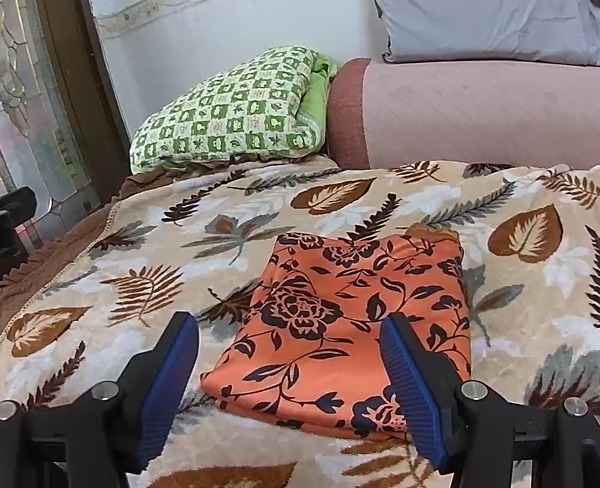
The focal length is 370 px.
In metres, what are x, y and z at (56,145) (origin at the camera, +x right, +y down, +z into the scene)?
(-0.780, -0.303, 0.966)

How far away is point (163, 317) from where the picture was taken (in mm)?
443

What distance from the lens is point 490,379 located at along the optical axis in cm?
29.8

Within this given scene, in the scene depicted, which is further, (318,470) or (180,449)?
(180,449)

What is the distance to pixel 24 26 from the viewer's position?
744 mm

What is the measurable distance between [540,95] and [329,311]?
665mm

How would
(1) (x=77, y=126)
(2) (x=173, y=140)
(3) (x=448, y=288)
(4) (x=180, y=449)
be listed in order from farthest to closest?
(1) (x=77, y=126), (2) (x=173, y=140), (3) (x=448, y=288), (4) (x=180, y=449)

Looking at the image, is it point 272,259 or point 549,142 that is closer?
point 272,259

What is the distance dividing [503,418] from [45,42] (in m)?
1.323

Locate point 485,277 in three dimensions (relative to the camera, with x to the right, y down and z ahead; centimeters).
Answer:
(23.8, 4.5, 43.1)

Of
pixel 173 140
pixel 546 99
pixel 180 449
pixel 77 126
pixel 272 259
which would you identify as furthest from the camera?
pixel 77 126

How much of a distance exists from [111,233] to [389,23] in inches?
31.37

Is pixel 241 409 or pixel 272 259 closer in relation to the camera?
pixel 241 409

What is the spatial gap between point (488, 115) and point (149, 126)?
804 mm

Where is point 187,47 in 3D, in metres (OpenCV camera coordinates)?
(-0.370, -0.646, 1.058)

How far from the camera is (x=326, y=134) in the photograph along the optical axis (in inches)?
32.69

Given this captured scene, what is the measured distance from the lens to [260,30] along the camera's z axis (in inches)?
38.10

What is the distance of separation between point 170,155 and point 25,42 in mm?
663

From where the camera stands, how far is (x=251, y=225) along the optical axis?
62.9cm

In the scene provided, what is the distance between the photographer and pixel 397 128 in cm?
73.8

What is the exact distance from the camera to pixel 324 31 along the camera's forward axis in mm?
918

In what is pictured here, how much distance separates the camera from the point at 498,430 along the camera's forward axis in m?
0.068

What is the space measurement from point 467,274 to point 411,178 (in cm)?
28.8
